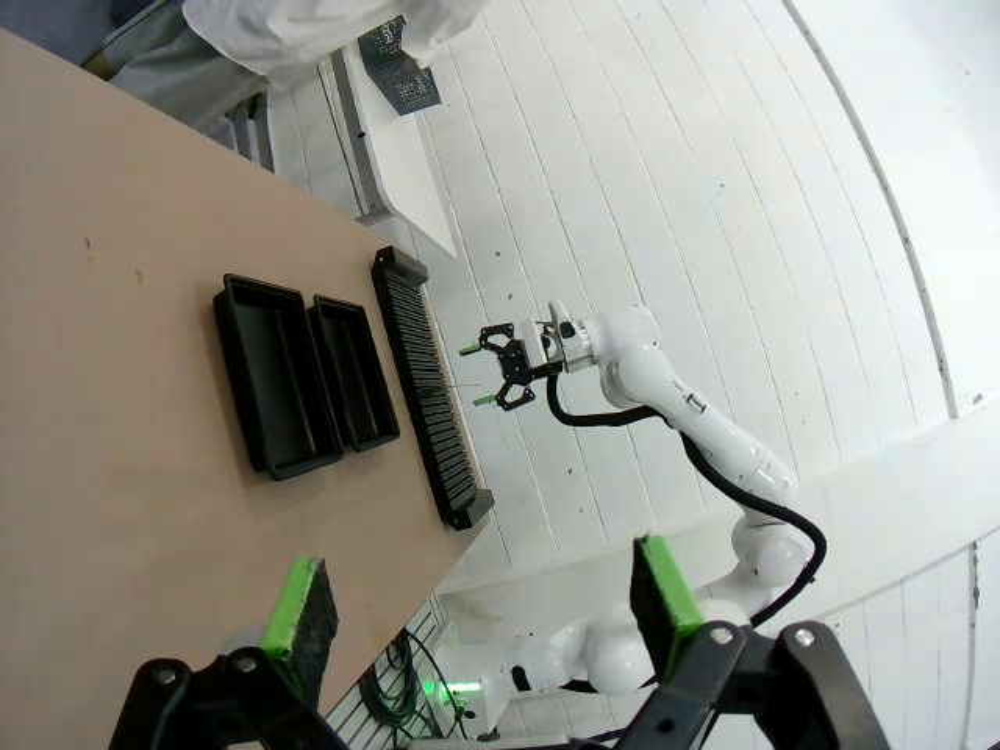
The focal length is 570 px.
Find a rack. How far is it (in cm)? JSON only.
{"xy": [425, 389], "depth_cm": 95.0}
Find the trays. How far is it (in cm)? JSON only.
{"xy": [278, 377], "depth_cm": 55.3}
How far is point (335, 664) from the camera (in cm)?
48.3
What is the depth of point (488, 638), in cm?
205.6
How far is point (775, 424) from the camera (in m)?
1.914
